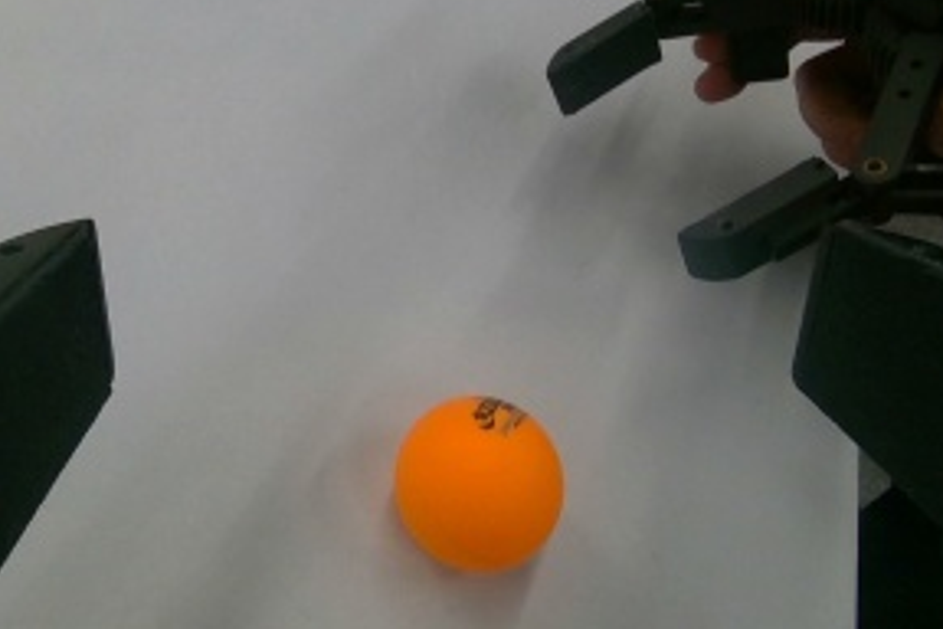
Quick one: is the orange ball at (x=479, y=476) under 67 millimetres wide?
Yes
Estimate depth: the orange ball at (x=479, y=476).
15.4 centimetres, roughly.
